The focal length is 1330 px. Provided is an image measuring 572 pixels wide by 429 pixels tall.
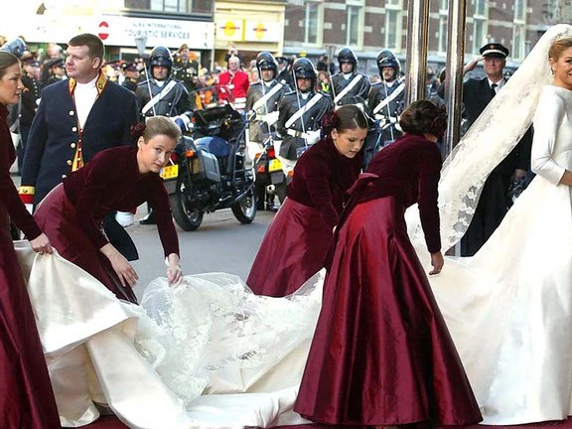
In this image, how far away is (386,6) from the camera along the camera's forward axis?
13.0 metres

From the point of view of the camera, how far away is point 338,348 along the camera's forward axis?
5545mm

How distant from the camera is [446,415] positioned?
545 cm

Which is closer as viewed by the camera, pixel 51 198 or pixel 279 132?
pixel 51 198

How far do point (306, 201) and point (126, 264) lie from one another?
1792 mm

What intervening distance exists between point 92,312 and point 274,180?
9.66 metres

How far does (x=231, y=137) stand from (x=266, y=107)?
4.76 ft

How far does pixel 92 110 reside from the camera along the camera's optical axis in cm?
776

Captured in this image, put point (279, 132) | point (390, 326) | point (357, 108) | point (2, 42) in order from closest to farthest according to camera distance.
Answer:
point (390, 326) → point (357, 108) → point (279, 132) → point (2, 42)

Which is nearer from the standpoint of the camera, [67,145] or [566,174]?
[566,174]

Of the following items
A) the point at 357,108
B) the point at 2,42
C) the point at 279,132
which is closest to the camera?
the point at 357,108

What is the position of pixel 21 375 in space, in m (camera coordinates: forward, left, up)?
(5.28, 1.05, -0.64)

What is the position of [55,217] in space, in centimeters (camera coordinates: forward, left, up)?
(621, 108, -2)

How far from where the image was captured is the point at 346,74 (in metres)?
18.4

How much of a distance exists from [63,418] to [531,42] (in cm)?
557

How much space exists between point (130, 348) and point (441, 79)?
884cm

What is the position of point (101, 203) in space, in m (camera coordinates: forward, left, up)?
(6.24, 0.87, 0.05)

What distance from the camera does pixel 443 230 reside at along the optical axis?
6.92m

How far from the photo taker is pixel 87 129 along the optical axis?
775 centimetres

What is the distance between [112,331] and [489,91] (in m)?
5.53

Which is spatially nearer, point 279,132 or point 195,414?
point 195,414

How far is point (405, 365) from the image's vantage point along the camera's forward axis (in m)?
5.45

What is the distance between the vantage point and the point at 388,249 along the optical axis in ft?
18.4
